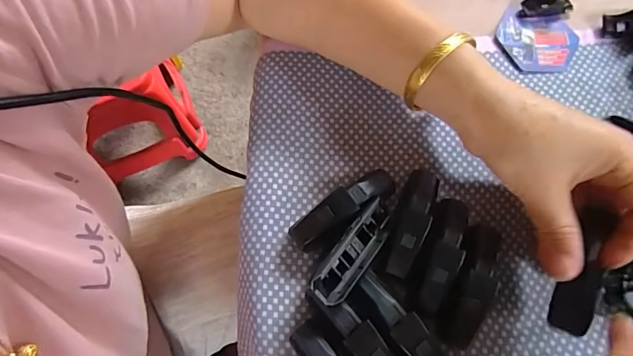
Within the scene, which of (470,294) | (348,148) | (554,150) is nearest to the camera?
(554,150)

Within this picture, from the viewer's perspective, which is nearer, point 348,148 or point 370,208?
point 370,208

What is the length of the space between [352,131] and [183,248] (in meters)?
0.18

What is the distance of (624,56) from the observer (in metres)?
0.31

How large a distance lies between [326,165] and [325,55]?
0.262 feet

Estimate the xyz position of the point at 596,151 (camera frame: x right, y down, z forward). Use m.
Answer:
(0.141, -0.013, 0.205)

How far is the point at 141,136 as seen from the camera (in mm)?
1172

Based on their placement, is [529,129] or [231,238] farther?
[231,238]

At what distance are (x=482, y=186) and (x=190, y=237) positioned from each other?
24.1cm

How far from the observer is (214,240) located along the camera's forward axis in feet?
1.11

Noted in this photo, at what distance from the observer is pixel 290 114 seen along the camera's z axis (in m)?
0.29

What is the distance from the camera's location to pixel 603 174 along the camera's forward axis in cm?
21.0

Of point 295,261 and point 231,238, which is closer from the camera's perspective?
point 295,261

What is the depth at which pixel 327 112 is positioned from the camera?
29.0 cm

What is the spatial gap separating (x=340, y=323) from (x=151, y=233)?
240 millimetres

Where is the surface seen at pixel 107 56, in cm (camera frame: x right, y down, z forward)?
(-11.8, -6.9, 23.2)

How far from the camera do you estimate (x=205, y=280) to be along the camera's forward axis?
34.5 centimetres

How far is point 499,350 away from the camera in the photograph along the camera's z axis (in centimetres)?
24.1

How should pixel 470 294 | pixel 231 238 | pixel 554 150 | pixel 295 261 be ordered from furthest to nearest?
pixel 231 238, pixel 295 261, pixel 470 294, pixel 554 150

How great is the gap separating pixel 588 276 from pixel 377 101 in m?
0.17

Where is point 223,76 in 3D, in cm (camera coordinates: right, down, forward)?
(-28.6, -31.2, 125.6)

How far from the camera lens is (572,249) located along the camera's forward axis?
0.695 feet

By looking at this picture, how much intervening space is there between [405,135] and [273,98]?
97 mm
